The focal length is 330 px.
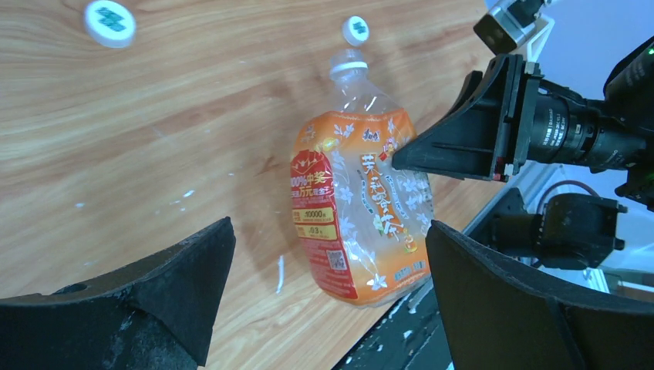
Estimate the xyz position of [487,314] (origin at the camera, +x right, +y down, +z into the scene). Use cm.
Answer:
(4.3, 3.5, 9.3)

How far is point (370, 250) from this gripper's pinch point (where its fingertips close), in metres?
0.092

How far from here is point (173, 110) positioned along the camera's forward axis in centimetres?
26.3

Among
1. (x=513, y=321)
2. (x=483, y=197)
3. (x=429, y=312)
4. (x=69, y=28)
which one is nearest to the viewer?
(x=513, y=321)

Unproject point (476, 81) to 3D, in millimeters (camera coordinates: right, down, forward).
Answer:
(132, -99, 306)

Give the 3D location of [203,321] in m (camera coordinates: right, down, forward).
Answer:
(-0.044, 0.046, 0.114)

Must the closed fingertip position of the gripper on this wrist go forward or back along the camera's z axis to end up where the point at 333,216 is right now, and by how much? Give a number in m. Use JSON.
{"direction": "forward", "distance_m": 0.071}

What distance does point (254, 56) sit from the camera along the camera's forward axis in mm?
308

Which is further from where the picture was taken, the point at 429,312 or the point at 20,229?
the point at 429,312

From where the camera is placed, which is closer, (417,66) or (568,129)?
(568,129)

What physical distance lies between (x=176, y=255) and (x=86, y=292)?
2.9 centimetres

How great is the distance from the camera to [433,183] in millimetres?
439

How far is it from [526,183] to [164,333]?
0.633 meters

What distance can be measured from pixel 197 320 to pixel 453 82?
1.589 ft

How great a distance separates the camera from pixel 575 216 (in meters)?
0.392

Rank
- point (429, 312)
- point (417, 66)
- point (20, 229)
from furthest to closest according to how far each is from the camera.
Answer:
point (417, 66) → point (429, 312) → point (20, 229)

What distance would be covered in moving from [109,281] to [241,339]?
0.730ft

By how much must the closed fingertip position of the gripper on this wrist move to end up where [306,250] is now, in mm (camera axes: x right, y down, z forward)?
(-18, 29, 95)

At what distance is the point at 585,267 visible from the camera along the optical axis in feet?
1.291

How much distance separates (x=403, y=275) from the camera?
24.5 cm

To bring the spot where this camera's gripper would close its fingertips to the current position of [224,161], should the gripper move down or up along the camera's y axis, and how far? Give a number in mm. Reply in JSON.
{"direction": "up", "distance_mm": 40}

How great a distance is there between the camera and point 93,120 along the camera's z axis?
23.2 centimetres

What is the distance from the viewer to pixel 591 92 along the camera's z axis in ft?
1.961

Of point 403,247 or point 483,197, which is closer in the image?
point 403,247

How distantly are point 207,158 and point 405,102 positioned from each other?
25.9 cm

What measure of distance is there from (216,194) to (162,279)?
19.8cm

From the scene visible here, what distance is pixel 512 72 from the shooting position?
0.251 metres
